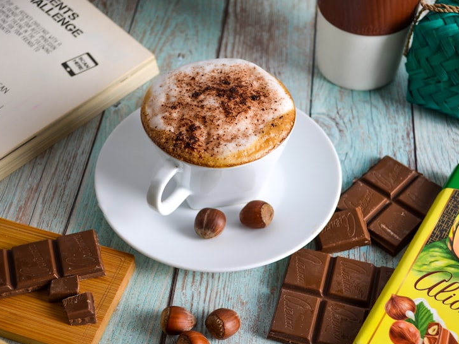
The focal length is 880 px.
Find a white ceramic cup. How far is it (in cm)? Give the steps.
Location: (215, 132)
Edges: (154, 209), (263, 69)
Size in the image = √((263 − 154)² + (209 − 69)²) = 177 px
True size ≈ 10.5 cm
Distance = focal length × true size / size in the image = 880 × 10.5 / 177 = 52.2 cm
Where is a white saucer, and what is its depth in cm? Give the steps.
Location: (237, 242)
Edges: (98, 202), (337, 202)
Size in the image = 337 − 98 = 239 px
True size ≈ 14.9 cm
Distance = focal length × true size / size in the image = 880 × 14.9 / 239 = 54.9 cm
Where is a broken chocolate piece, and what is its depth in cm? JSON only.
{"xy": [33, 266], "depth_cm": 52.4}
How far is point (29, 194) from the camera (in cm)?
59.5
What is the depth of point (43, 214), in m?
0.58
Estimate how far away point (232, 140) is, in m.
0.51
